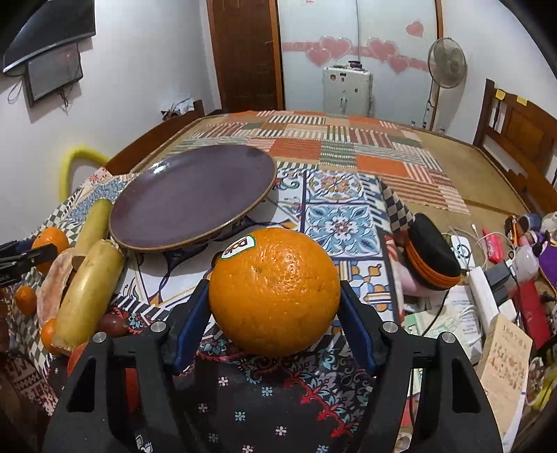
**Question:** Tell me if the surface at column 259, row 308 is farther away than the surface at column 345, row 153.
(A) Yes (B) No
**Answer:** B

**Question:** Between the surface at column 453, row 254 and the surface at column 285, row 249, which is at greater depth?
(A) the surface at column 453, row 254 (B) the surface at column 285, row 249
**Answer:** A

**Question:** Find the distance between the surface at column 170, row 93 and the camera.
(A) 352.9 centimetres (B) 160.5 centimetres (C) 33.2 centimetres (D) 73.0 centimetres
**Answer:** B

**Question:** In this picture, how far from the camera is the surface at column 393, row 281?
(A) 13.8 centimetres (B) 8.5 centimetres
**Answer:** A

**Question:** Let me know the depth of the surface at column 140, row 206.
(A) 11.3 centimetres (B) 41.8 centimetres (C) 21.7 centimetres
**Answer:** C

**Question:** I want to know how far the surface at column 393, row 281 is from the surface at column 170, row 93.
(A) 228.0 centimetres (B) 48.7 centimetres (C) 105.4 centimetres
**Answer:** A

